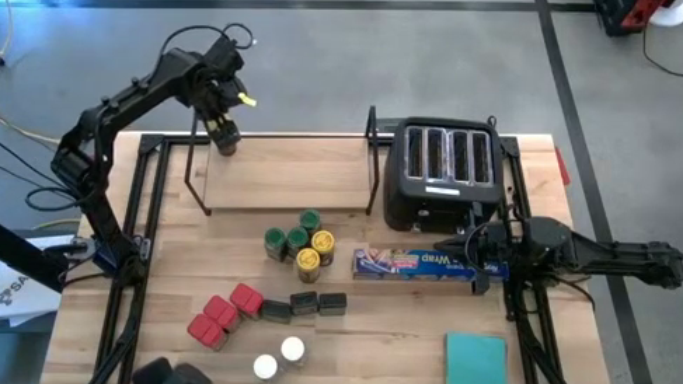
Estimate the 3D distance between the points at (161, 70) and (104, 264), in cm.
44.7
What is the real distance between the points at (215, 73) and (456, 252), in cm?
57.3
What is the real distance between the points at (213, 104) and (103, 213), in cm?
29.8
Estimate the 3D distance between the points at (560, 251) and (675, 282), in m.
0.269
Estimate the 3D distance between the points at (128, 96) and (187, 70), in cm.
10.7
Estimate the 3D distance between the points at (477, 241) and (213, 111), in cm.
59.6
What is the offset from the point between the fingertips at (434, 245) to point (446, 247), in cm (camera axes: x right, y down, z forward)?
2.2, 0.2, -1.2
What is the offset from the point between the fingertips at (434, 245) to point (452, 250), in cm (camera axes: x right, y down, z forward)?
3.2, 0.7, -1.7
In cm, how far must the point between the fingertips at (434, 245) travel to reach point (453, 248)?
3.8
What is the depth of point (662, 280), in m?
0.887
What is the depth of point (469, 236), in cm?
87.3
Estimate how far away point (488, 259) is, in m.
0.870
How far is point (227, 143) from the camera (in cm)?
94.5
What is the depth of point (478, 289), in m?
0.827
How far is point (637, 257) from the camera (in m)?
0.852
